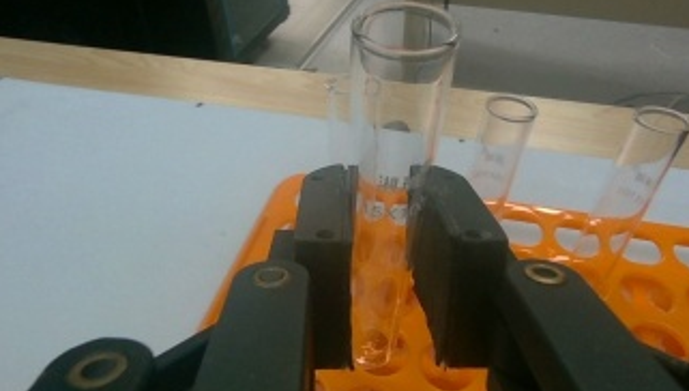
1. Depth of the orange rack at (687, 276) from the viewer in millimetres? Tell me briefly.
Somewhere near 172 mm.
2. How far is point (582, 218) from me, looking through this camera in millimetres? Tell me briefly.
Roughly 196 mm from the viewpoint.
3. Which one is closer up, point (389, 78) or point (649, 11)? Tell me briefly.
Point (389, 78) is closer.
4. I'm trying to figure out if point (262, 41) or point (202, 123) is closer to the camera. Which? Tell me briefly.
The nearer one is point (202, 123).
